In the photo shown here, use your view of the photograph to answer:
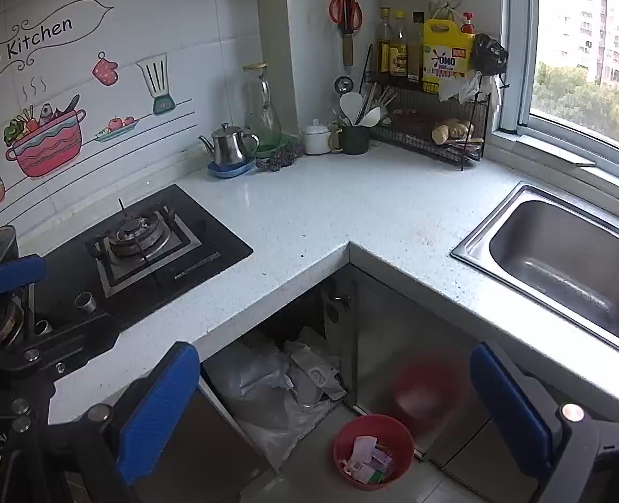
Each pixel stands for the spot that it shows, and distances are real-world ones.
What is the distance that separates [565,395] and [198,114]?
98.6 cm

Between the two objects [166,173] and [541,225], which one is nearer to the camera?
[541,225]

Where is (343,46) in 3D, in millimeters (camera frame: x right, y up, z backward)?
(83, 561, -745)

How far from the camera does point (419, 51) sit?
2.228 ft

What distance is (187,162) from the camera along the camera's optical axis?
2.698 feet

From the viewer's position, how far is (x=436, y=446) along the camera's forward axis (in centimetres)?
64.7

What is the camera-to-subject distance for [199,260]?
1.763 feet

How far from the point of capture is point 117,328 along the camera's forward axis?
0.425 m

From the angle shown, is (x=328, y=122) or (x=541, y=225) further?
(x=328, y=122)

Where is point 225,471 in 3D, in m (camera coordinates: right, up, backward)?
(-0.244, -0.604, -0.711)

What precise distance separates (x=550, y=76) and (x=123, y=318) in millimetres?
1094

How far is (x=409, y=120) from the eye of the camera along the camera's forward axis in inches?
31.71

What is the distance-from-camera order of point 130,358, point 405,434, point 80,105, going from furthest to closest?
1. point 405,434
2. point 80,105
3. point 130,358

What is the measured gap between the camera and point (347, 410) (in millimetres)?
1018

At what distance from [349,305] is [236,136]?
0.486m

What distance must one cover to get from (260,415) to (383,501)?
0.496 meters

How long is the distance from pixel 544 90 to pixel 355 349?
849 mm

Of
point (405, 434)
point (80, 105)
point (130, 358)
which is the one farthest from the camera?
point (405, 434)

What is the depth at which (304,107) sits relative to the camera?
80.0 centimetres

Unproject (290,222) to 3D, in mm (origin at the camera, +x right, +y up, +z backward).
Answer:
(-37, 55, -606)

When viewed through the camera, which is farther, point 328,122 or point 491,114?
point 328,122

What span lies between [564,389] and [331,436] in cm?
87.1

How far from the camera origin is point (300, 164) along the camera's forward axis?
80.4 cm
